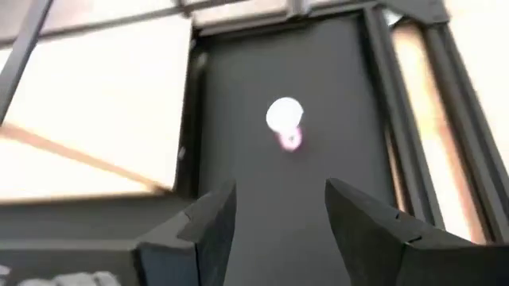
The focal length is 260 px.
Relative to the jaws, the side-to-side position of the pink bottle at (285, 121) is 1.4 centimeters right.
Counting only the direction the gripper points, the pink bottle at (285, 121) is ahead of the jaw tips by 10.6 centimeters.
